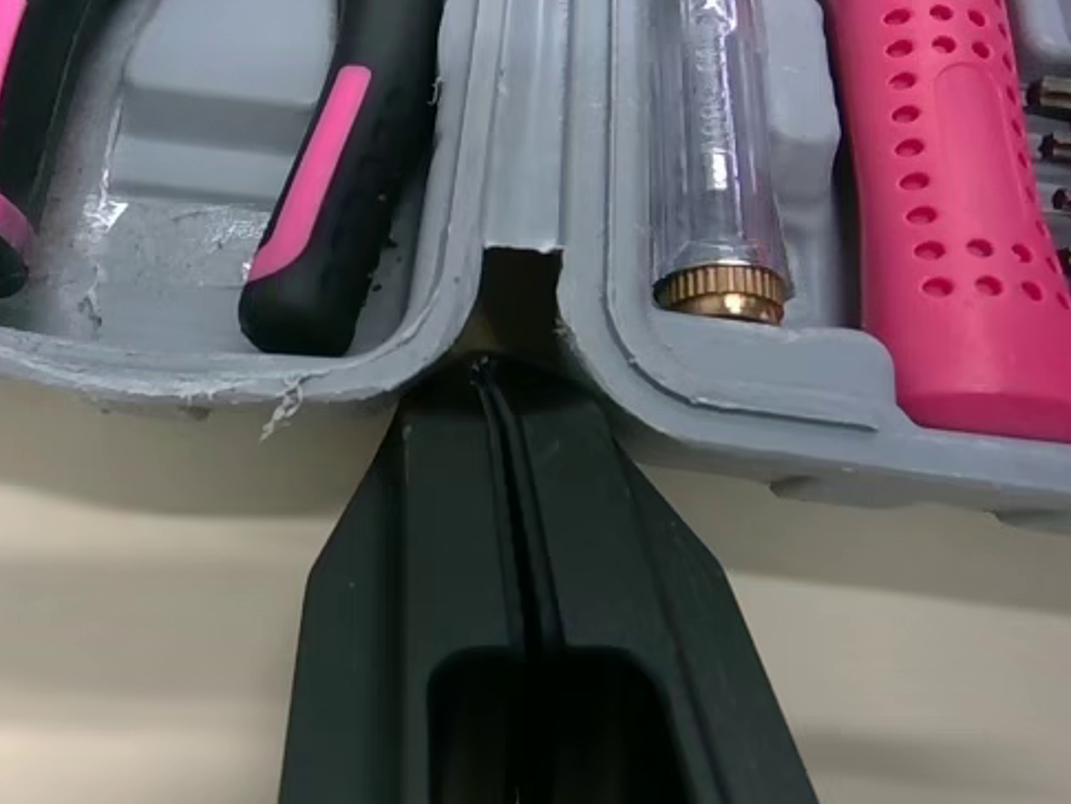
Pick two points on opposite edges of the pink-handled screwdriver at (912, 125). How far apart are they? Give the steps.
Real size ≈ 2.0 cm
Edge pixels: (849, 141), (1020, 98)
Apparent size = √((1020 − 849)² + (141 − 98)²) = 176 px
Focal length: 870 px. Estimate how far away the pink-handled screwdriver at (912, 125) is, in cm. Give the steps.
Distance from the camera = focal length × real size / apparent size = 870 × 2.0 / 176 = 9.9 cm
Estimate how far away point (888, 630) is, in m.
0.088
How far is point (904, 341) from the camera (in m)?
0.088
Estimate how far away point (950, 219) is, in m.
0.091
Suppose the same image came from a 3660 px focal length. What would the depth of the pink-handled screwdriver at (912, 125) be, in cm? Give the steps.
Distance from the camera = focal length × real size / apparent size = 3660 × 2.0 / 176 = 41.6 cm
